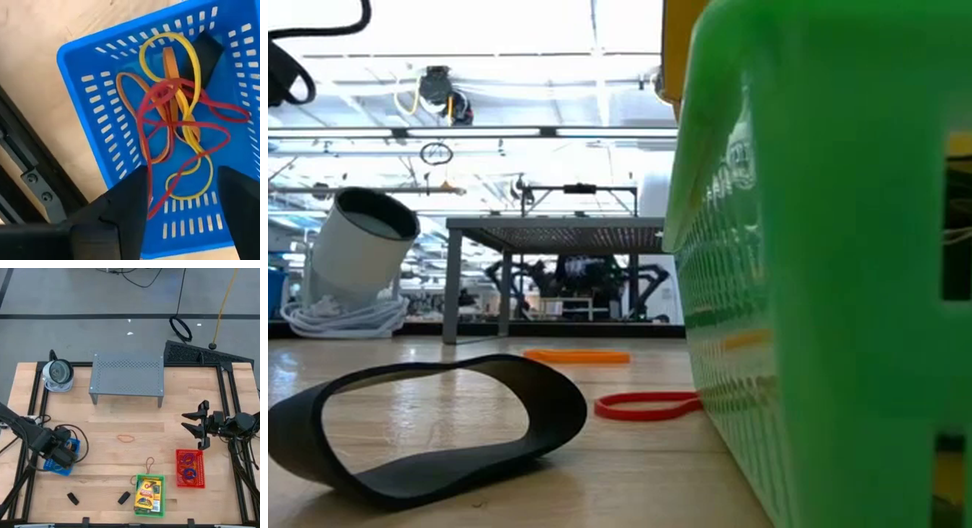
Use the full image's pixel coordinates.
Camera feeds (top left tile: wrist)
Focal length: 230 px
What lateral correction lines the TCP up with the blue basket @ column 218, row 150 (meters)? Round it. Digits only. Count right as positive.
+0.04
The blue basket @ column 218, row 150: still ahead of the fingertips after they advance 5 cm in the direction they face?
yes
